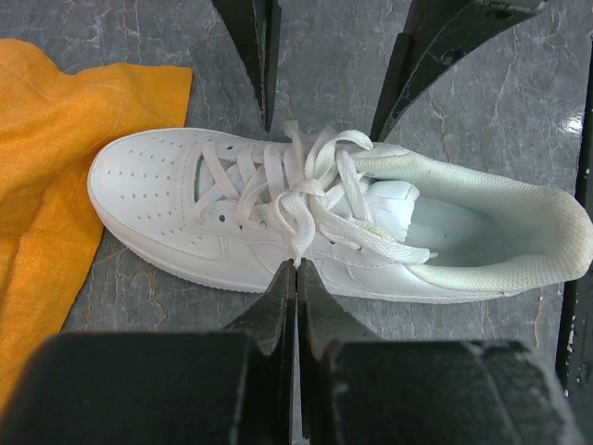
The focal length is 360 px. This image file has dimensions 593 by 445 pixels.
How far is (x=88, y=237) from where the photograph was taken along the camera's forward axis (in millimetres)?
252

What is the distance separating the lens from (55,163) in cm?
21.0

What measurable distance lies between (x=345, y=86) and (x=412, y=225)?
12.7 centimetres

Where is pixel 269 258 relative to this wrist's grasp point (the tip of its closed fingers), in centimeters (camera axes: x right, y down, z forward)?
(-1.6, 0.1, 5.3)

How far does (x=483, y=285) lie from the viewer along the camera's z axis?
182mm

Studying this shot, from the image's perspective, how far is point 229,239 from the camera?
204mm

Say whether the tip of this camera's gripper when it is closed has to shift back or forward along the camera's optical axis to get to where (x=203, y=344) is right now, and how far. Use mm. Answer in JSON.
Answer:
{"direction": "back", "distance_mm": 116}

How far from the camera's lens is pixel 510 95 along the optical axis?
297 millimetres

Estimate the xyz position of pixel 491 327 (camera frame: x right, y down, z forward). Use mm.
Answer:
(141, 77, 268)

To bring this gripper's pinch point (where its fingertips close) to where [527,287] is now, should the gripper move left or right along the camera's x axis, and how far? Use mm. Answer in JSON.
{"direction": "right", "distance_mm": 112}

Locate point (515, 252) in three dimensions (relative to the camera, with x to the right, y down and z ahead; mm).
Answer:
(119, 16, 202)

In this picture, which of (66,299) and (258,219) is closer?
(258,219)

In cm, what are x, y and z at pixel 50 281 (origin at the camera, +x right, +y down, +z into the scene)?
(-16.2, 3.7, 23.3)

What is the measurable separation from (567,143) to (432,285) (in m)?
0.212

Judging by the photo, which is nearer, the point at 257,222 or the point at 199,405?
the point at 199,405

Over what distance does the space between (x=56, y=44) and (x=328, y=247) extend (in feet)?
0.916

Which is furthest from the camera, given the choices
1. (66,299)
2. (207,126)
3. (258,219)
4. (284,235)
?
(207,126)

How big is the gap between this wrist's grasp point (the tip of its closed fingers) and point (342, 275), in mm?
44

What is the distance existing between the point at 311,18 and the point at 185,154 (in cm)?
17.5

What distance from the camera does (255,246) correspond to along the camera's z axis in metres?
0.199

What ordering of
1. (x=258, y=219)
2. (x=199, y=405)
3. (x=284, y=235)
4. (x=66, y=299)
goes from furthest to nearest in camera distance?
(x=66, y=299)
(x=258, y=219)
(x=284, y=235)
(x=199, y=405)

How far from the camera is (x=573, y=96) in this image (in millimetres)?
300

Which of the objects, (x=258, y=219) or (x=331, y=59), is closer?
(x=258, y=219)

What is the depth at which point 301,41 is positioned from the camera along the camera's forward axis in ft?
0.967

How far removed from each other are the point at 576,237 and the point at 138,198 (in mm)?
228

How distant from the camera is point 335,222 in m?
0.164

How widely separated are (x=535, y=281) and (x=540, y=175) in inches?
6.05
